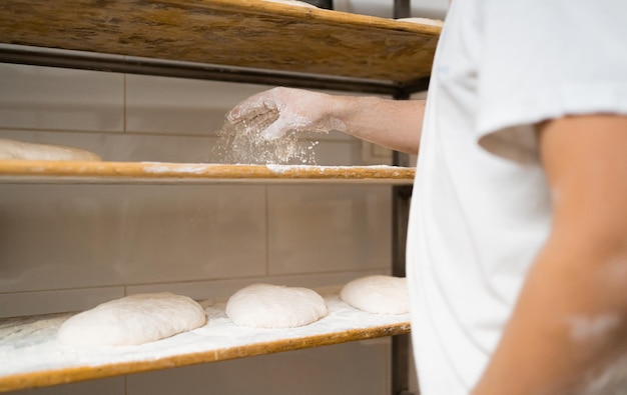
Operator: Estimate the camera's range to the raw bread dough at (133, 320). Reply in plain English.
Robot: The depth is 4.1 ft.
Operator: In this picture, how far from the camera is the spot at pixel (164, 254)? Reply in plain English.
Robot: Somewhere near 5.1 ft.
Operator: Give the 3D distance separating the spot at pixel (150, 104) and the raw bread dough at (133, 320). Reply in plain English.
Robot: Roughly 1.6 ft.
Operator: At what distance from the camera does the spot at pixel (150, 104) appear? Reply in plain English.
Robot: It's roughly 5.1 ft from the lens.
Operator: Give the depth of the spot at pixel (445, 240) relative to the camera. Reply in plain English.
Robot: Maybe 3.1 ft.
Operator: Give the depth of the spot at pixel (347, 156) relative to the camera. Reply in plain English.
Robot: About 5.7 ft from the camera.
